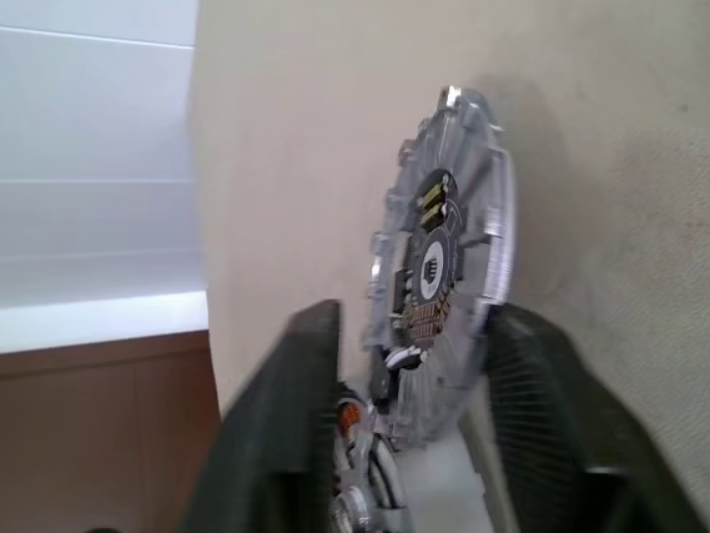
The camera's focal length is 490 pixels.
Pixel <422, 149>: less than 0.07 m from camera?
no
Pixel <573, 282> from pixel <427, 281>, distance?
The actual distance between pixel <573, 282> and pixel <427, 281> is close to 0.035 m.
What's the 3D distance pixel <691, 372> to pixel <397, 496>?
Pixel <397, 496> lies at a distance from pixel <691, 372> of about 0.079 m.
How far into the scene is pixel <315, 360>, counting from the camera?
Pixel <315, 360> is at a depth of 0.076 m.
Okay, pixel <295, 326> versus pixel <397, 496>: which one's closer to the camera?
Between pixel <397, 496> and pixel <295, 326>, the nearer to the camera turns out to be pixel <295, 326>.
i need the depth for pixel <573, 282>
From the lens, pixel <573, 282> is about 0.115 m away.
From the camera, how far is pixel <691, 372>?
Relative to the camera, pixel <691, 372> sits at a depth of 0.088 m.
